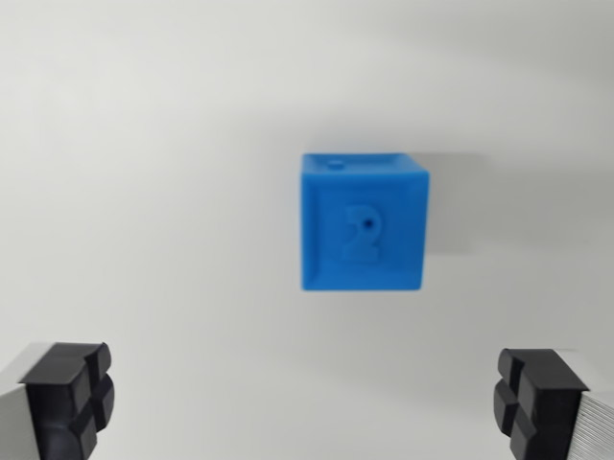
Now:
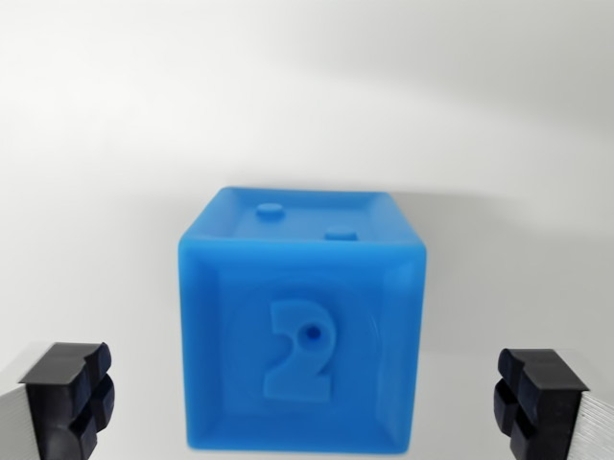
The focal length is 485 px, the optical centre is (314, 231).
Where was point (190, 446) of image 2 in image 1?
[303, 288]
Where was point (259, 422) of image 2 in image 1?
[340, 273]
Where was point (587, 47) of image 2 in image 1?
[522, 62]
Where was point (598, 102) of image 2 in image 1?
[530, 94]
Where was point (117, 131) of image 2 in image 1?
[242, 121]
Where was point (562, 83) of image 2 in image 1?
[508, 84]
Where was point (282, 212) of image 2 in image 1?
[345, 164]
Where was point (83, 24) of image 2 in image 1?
[224, 59]
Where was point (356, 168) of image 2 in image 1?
[385, 139]
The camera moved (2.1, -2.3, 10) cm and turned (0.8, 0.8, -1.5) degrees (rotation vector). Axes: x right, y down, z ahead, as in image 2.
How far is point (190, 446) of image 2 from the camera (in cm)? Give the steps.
Same point in image 1: (303, 288)
Lens distortion: small
Without the rotation = (303, 288) rotated by (-0.8, -0.8, 1.5) degrees = (295, 295)
Disparity in y = 295 − 446 = -151 px
Pixels from centre = 295 − 231 = 64 px
Depth = (focal length × move down − pixels from centre × move ahead) / disparity = (485 × (-2.3) − 64 × 10) / (-151) = (-1115.5 − 640) / (-151) = -1755.5 / (-151) = 11.6 cm
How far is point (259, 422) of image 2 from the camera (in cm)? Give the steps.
Same point in image 1: (340, 273)
Lens distortion: small
Without the rotation = (340, 273) rotated by (-0.8, -0.8, 1.5) degrees = (332, 280)
Disparity in y = 280 − 422 = -142 px
Pixels from centre = 280 − 231 = 49 px
Depth = (focal length × move down − pixels from centre × move ahead) / disparity = (485 × (-2.3) − 49 × 10) / (-142) = (-1115.5 − 490) / (-142) = -1605.5 / (-142) = 11.3 cm
